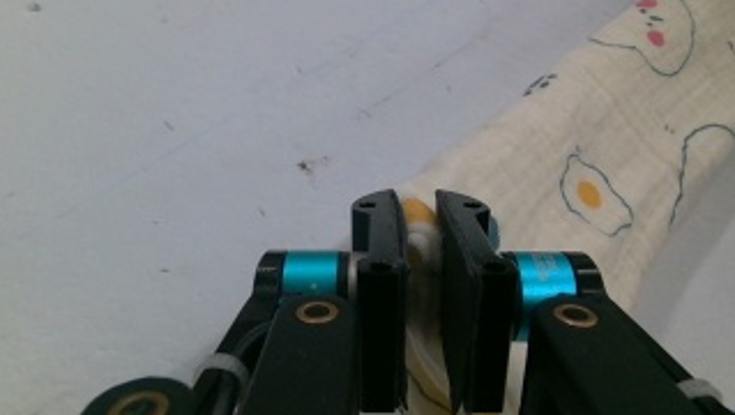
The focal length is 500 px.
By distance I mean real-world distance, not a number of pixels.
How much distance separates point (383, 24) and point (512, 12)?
8.1cm

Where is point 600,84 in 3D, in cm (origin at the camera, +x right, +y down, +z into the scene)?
(8.7, -4.6, 18.7)

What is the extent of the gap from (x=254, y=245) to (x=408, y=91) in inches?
4.27

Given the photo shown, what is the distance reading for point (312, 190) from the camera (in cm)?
19.2

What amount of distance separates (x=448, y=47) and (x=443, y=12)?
0.032m

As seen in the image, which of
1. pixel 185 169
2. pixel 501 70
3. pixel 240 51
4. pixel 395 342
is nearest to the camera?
pixel 395 342

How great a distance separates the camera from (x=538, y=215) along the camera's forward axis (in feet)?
0.527

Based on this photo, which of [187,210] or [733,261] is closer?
[187,210]

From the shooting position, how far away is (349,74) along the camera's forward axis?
0.772 feet

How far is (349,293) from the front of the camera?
0.269 ft

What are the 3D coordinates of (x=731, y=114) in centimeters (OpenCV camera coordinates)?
(15.8, -4.0, 21.5)

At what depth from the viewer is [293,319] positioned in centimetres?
6.8

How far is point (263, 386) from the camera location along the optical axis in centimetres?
5.6

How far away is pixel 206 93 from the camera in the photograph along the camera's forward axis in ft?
0.705

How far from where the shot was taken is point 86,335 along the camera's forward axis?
148 millimetres

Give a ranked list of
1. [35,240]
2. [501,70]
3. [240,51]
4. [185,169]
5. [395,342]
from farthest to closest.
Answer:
[501,70]
[240,51]
[185,169]
[35,240]
[395,342]

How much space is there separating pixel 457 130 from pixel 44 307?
16.9 centimetres

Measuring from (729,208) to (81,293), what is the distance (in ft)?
0.850

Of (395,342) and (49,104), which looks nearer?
(395,342)

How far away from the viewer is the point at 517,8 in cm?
29.4

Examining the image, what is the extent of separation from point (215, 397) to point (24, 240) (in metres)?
0.140

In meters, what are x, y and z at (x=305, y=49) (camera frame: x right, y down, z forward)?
(-0.030, -0.076, 0.242)

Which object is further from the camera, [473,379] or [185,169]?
[185,169]
